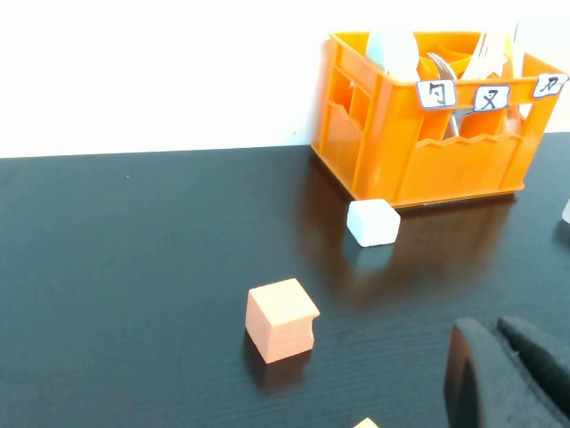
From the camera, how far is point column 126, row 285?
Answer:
41.7 cm
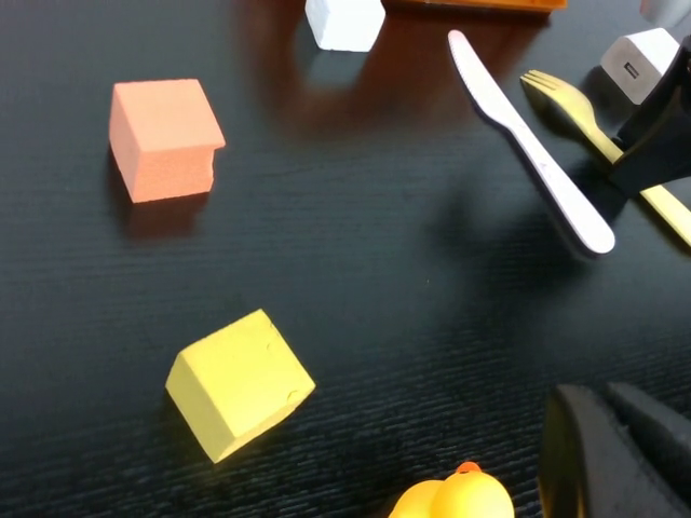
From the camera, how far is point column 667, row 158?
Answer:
38.2 cm
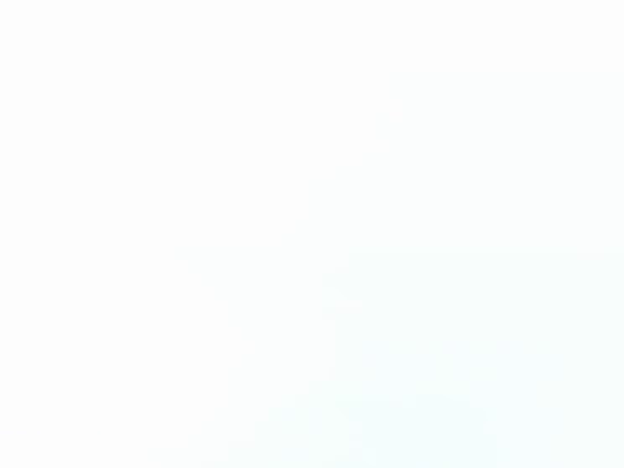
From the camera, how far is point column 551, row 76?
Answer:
62.3 cm
